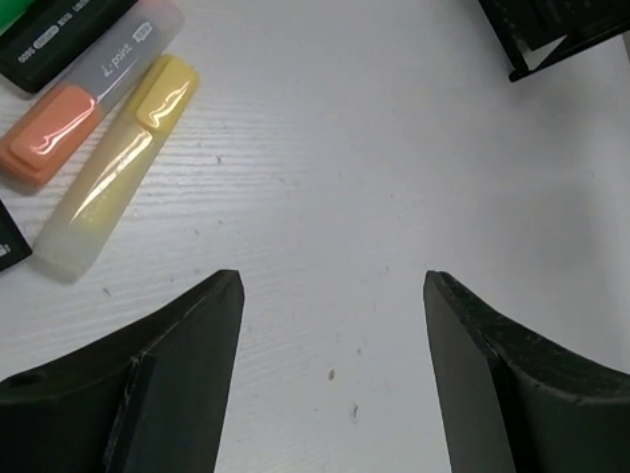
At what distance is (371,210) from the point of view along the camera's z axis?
341 millimetres

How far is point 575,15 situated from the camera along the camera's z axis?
0.409 meters

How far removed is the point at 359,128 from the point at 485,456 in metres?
0.286

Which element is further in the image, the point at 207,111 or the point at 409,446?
the point at 409,446

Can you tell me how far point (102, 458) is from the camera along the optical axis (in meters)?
0.070

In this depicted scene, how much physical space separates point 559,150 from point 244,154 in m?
0.356

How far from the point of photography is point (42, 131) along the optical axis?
22.0 cm

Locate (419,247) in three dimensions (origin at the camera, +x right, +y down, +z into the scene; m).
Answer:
(0.073, 0.008, 0.361)

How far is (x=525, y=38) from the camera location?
45.2cm

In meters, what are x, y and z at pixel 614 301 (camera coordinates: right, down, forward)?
(0.309, 0.067, 0.517)

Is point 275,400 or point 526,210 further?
point 526,210

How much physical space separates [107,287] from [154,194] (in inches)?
1.96

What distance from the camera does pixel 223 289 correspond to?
5.15 inches

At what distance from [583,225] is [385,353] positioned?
301 millimetres

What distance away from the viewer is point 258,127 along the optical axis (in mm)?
301

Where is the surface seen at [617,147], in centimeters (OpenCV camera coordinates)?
(35.6, -10.5, 58.6)

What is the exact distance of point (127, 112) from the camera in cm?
24.9

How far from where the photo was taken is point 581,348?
46.4 centimetres

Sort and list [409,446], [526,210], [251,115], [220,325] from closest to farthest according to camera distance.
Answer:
[220,325] → [251,115] → [409,446] → [526,210]

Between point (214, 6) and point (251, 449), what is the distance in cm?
24.1

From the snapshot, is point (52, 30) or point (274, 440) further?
point (274, 440)

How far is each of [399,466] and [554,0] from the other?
380mm

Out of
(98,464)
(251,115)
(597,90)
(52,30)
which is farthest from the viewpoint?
(597,90)
